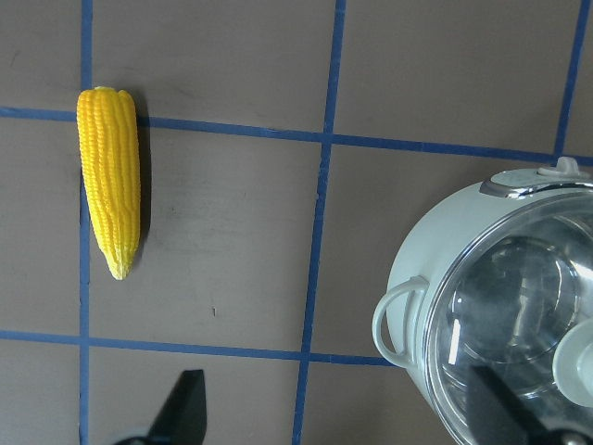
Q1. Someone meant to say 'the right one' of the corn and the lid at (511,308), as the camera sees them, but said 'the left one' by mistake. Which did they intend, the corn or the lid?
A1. The lid.

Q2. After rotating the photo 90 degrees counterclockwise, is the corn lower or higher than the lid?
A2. Lower.

